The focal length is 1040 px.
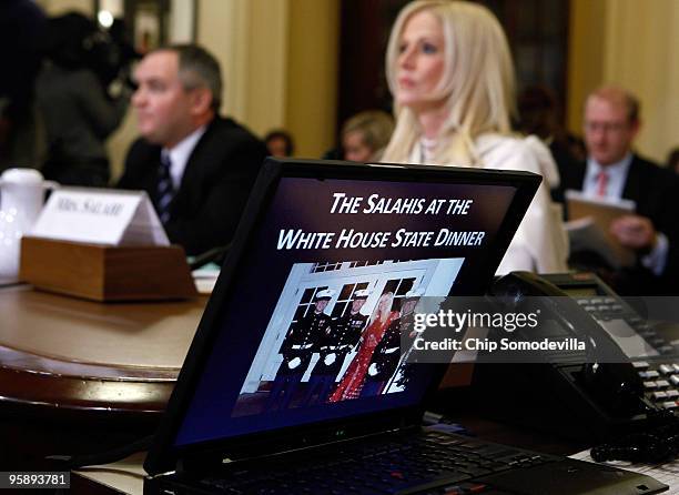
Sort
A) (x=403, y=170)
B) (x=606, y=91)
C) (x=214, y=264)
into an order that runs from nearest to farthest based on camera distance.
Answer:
(x=403, y=170) < (x=214, y=264) < (x=606, y=91)

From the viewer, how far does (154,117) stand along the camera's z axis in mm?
3699

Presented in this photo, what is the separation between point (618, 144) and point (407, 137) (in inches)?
81.8

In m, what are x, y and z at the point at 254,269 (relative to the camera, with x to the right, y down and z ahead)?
(-0.07, 0.02, 0.82)

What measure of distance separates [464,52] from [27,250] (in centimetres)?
125

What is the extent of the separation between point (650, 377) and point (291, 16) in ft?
21.2

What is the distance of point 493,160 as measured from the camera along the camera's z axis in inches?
100

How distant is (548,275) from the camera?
1.19 metres

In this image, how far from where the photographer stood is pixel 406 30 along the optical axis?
8.92 feet

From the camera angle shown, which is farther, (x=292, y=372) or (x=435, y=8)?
(x=435, y=8)

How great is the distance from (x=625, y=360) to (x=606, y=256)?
2.37m

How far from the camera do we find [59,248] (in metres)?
1.78

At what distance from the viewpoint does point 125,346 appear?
4.05 ft

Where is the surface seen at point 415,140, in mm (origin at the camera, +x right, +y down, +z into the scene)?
(200, -282, 2746)

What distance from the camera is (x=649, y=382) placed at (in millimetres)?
1101

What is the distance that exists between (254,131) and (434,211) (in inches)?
234

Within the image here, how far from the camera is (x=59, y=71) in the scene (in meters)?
4.92

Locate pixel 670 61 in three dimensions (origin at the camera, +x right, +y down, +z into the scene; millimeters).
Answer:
(2072, -1162, 6531)

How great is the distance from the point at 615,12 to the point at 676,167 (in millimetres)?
1497

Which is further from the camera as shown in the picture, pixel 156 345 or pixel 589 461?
pixel 156 345

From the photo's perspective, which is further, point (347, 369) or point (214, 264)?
point (214, 264)

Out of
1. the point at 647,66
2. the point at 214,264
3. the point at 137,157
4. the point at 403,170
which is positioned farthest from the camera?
the point at 647,66

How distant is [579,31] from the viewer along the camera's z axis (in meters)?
7.16
